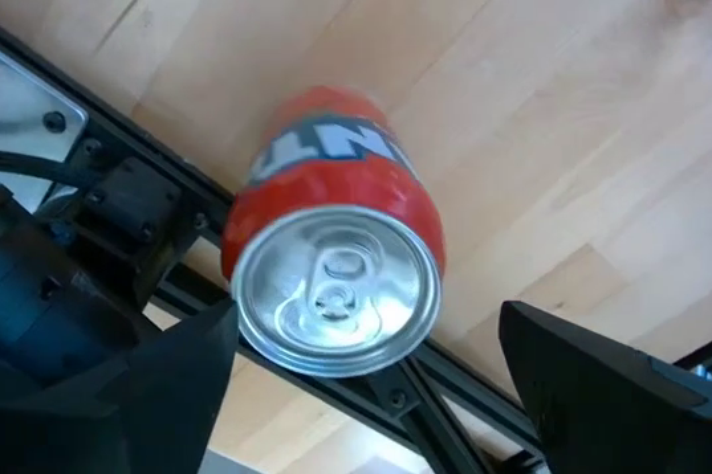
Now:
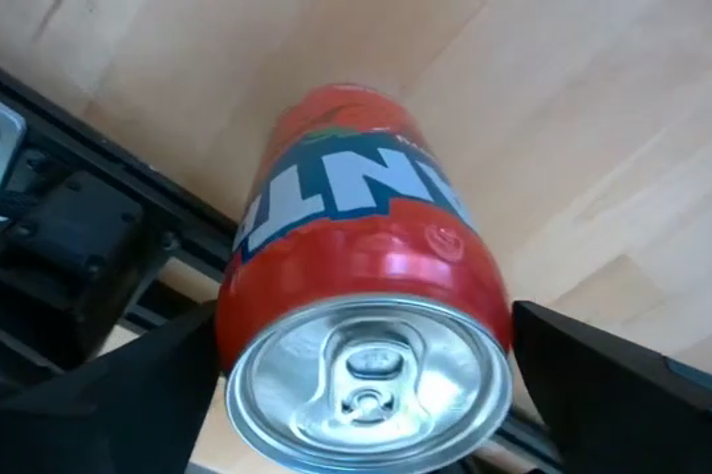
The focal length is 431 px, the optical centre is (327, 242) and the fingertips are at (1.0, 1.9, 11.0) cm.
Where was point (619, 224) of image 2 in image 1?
[584, 216]
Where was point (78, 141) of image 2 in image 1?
[128, 134]
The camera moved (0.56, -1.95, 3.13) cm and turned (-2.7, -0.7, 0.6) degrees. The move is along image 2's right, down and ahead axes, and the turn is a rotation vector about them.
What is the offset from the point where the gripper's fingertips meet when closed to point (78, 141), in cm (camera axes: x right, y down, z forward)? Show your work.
Same point in image 1: (128, 134)
Lens distortion: small
Corrected for the turn = (128, 134) rotated by (2.7, 0.7, -0.6) degrees = (131, 115)
Parallax in x = 131 - 78 = 53 px
Pixels from centre = 131 - 327 = -196 px
Depth = (focal length · move right - pixels from centre · move ahead) / parallax = (431 · 0.56 - (-196) · 3.13) / 53 = (241.36 - (-613.48)) / 53 = 854.84 / 53 = 16.1 cm
Right of the camera ≈ -9.4 cm
Down from the camera ≈ -3.9 cm
From the fingertips = (right, down, depth) - fingertips = (-9.4, -3.9, 16.1) - (1.0, 1.9, 11.0) = (-10.4, -5.8, 5.1) cm
If I closed now, would that point be between the fingertips? no
